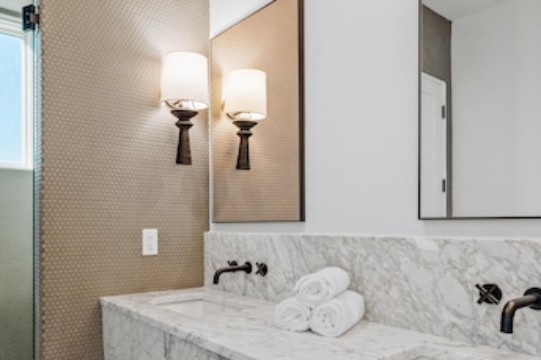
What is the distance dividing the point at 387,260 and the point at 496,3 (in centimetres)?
75

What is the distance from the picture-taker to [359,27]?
5.56 feet

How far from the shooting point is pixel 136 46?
2045 mm

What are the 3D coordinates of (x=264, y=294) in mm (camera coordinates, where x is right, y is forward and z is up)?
(-25, 1866, -462)

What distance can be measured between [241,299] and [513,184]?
1075mm

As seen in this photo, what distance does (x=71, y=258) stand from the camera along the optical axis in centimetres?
177

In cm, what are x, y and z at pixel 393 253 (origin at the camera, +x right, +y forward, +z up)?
(37, 146, -23)

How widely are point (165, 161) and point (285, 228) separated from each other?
628mm

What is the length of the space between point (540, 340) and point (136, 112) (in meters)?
1.63

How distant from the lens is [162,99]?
2001mm

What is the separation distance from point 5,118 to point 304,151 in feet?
4.18

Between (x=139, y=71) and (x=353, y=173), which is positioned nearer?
(x=353, y=173)

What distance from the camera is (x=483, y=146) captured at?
1354 mm

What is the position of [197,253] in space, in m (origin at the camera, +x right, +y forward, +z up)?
(-0.34, 2.17, -0.35)

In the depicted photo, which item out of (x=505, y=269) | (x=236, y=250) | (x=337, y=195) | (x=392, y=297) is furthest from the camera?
(x=236, y=250)

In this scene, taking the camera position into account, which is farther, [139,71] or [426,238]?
[139,71]

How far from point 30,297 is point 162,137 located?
87 centimetres

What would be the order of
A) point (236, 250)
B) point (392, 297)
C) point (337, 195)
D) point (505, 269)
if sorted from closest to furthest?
point (505, 269) → point (392, 297) → point (337, 195) → point (236, 250)

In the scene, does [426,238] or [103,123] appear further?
[103,123]

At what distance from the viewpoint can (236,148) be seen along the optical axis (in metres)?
2.10

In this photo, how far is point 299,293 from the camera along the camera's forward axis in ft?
4.48

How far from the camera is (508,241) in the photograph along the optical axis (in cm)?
122

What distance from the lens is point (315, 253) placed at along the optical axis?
1.70 m
